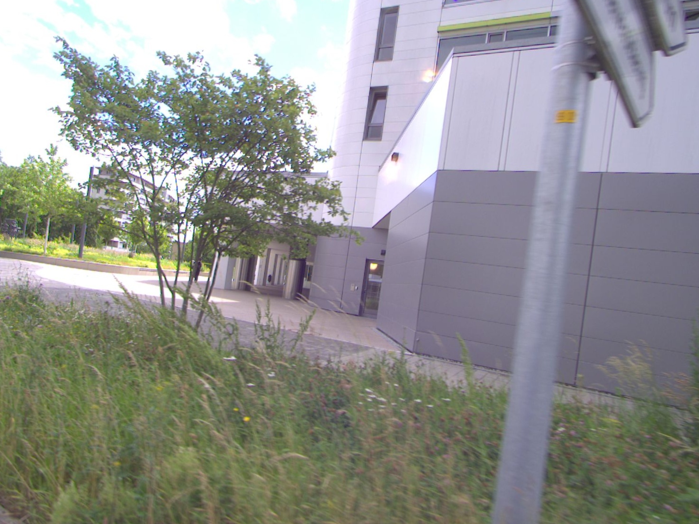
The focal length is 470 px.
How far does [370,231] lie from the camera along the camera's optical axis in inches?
764

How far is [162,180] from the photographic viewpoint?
5.33 metres

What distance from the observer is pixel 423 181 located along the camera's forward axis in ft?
34.7

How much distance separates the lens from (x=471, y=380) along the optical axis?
750 cm

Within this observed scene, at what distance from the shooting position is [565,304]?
178 cm

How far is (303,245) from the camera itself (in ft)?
21.1

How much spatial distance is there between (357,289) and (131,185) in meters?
14.0

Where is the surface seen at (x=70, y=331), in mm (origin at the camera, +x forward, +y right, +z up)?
(5758, -3542, -846)

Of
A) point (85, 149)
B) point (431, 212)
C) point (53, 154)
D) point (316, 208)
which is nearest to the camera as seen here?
point (316, 208)

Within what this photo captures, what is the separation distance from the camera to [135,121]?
4.90 meters

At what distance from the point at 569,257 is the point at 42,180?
29549 millimetres

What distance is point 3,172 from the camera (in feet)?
180

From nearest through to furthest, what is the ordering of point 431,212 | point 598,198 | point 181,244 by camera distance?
point 181,244
point 598,198
point 431,212

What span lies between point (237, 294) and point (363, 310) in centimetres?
670

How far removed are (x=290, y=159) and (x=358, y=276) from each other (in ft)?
46.1

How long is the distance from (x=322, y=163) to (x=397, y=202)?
763cm

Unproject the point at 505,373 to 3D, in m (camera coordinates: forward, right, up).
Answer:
(8.44, 2.78, -1.92)

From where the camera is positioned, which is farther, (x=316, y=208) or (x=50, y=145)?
(x=50, y=145)

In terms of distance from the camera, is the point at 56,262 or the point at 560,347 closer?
the point at 560,347

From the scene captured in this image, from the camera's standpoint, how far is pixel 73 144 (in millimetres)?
5328

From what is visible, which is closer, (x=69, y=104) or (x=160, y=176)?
(x=69, y=104)

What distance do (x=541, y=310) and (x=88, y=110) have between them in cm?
446

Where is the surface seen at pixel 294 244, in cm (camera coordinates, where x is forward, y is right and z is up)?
(611, -72, 22)
